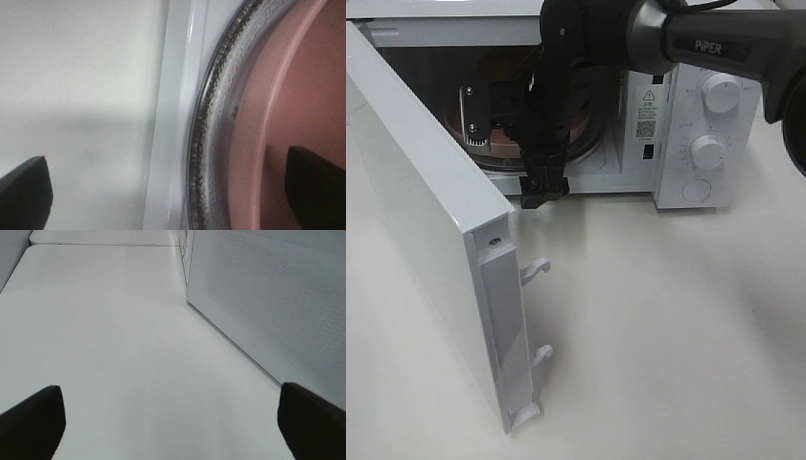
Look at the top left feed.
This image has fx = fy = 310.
What distance is the pinkish-brown plate at (313, 78) from the camera at? Give it in cm. ~15.1 cm
how much left or right till im lined up with the pinkish-brown plate at (313, 78)
Give it in cm. Right 7.3 cm
